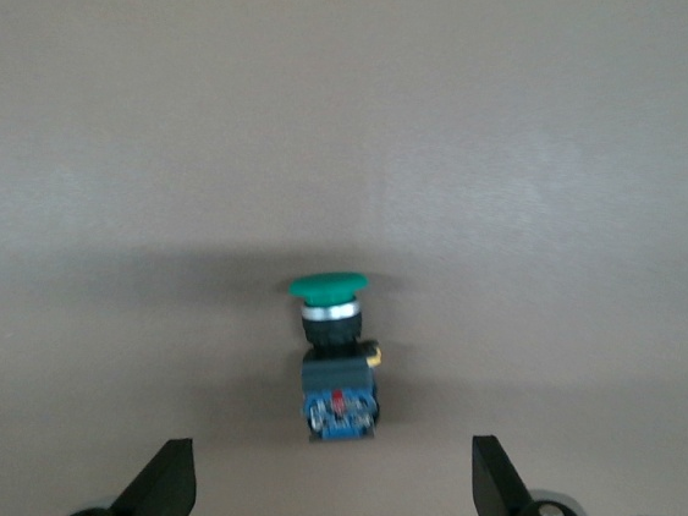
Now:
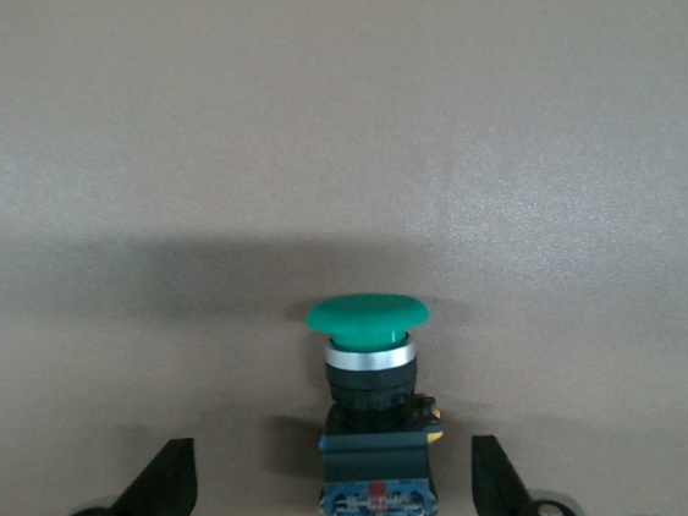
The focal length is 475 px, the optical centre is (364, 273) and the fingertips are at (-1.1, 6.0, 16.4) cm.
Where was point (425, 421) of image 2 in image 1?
[367, 352]
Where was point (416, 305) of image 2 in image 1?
[360, 276]
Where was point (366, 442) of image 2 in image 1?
[328, 365]
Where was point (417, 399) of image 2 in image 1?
[365, 341]
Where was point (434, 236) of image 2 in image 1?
[374, 231]
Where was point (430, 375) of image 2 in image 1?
[375, 326]
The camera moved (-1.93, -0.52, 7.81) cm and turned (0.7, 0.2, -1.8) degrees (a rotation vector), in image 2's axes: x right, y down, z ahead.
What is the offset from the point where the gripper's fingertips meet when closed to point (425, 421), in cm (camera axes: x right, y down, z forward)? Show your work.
Match in image 1: (367, 352)
Lens distortion: small
With the camera's turn undone = (367, 352) rotated by (-0.7, -0.2, 1.8) degrees = (363, 358)
Disparity in y = 358 - 421 = -63 px
Pixels from centre = 358 - 273 = 85 px
Depth = (focal length * move down - pixels from centre * move ahead) / disparity = (475 * (-0.52) - 85 * 7.81) / (-63) = (-247 - 663.85) / (-63) = -910.85 / (-63) = 14.5 cm
Right of the camera = (x - centre x) * depth / focal length = (425 - 364) * 14.5 / 475 = 1.9 cm
Down from the camera = (y - centre y) * depth / focal length = (421 - 273) * 14.5 / 475 = 4.5 cm
Offset = (right, down, depth) - fingertips = (1.9, 4.5, 14.5) - (-1.1, 6.0, 16.4) = (3.0, -1.5, -1.9) cm
Would closing now pinch that exact spot? maybe
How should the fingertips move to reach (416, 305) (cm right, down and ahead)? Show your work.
Match in image 1: (360, 276)
Lens distortion: small
With the camera's turn undone = (360, 276) rotated by (-0.7, -0.2, 1.8) degrees = (358, 282)
Disparity in x = 358 - 416 = -58 px
Pixels from centre = 358 - 364 = -6 px
Depth = (focal length * move right - pixels from centre * move ahead) / disparity = (475 * (-1.93) - (-6) * 7.81) / (-58) = (-916.75 - (-46.86)) / (-58) = -869.89 / (-58) = 15.0 cm
Right of the camera = (x - centre x) * depth / focal length = (416 - 364) * 15.0 / 475 = 1.6 cm
Down from the camera = (y - centre y) * depth / focal length = (305 - 273) * 15.0 / 475 = 1.0 cm
Offset = (right, down, depth) - fingertips = (1.6, 1.0, 15.0) - (-1.1, 6.0, 16.4) = (2.7, -5.0, -1.4) cm
Would closing now pinch that exact spot? no
